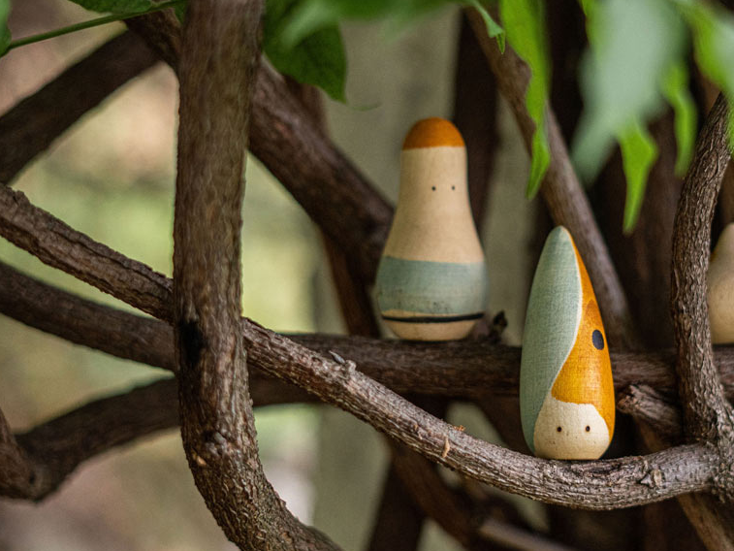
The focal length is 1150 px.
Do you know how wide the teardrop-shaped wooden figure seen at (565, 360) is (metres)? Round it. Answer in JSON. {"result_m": 0.03}
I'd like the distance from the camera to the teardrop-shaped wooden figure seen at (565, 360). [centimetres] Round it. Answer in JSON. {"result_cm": 39}
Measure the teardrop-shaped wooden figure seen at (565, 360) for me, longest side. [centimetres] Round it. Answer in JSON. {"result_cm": 8}
